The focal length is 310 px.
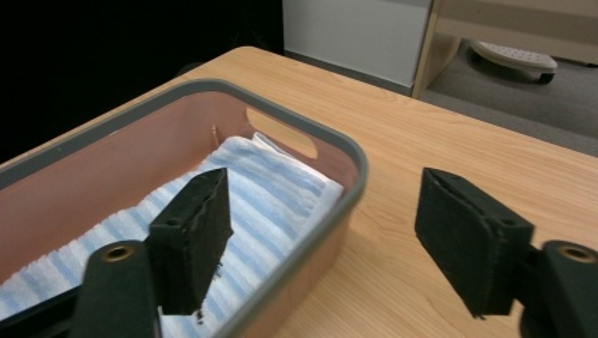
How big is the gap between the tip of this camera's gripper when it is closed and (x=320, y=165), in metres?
0.124

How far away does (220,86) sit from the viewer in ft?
0.895

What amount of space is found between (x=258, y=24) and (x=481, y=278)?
142.3cm

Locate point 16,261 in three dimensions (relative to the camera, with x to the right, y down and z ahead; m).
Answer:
(-0.207, 0.068, 0.224)

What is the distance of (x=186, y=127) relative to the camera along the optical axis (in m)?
0.290

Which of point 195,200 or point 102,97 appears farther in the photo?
point 102,97

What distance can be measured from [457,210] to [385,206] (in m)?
0.202

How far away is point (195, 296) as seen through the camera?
0.070 meters

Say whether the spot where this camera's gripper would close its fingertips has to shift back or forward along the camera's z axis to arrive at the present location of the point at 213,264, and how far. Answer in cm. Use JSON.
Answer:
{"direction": "back", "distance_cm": 3.1}

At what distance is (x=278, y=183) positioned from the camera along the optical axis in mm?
244

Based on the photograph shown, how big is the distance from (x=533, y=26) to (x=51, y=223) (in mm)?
1343

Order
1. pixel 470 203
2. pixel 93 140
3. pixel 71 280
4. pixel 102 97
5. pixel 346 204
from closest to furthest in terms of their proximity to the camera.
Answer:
1. pixel 470 203
2. pixel 346 204
3. pixel 71 280
4. pixel 93 140
5. pixel 102 97

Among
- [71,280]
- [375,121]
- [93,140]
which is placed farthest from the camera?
[375,121]

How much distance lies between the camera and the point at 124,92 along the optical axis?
125.0 cm

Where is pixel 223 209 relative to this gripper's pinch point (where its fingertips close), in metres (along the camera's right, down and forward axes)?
(-0.031, 0.005, -0.022)

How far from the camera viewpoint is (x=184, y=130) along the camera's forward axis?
0.290 meters

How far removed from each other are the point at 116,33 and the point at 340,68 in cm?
95.1

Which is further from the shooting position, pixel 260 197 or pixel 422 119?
pixel 422 119

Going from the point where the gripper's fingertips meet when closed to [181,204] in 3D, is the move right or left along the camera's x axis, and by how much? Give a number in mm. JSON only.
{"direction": "left", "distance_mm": 38}

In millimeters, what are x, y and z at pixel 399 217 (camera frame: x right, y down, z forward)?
(88, 43, 267)

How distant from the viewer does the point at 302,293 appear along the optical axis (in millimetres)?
205

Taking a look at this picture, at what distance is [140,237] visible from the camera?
227 mm

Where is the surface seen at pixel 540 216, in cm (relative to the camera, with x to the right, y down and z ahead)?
(20.8, 4.1, 26.1)

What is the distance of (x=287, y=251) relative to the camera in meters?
0.215

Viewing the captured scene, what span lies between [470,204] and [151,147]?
26.3cm

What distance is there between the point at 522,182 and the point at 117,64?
1336 millimetres

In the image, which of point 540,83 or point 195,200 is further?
point 540,83
